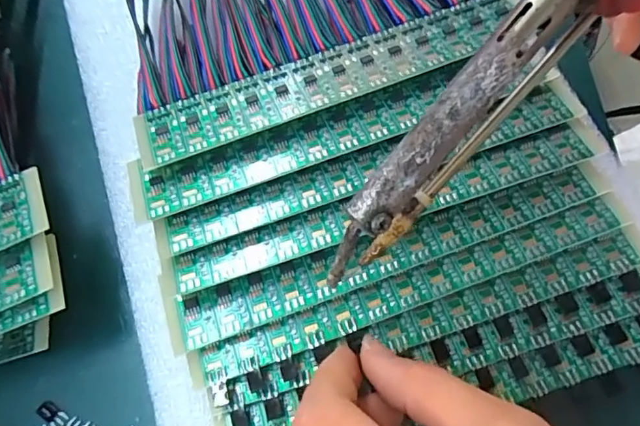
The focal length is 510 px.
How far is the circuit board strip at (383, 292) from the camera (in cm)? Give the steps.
Edges: (202, 369), (614, 213)
Real span ≈ 15.6 cm
Span in the image = √((614 - 202)² + (369 - 213)²) = 441 px
Distance from the camera = focal length × real span / span in the image = 510 × 15.6 / 441 = 18.0 cm
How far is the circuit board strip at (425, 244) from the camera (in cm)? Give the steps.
Edges: (183, 331), (591, 182)
Real span ≈ 15.6 cm
Span in the image = √((591 - 183)² + (331 - 182)²) = 434 px
Distance from the camera = focal length × real span / span in the image = 510 × 15.6 / 434 = 18.3 cm
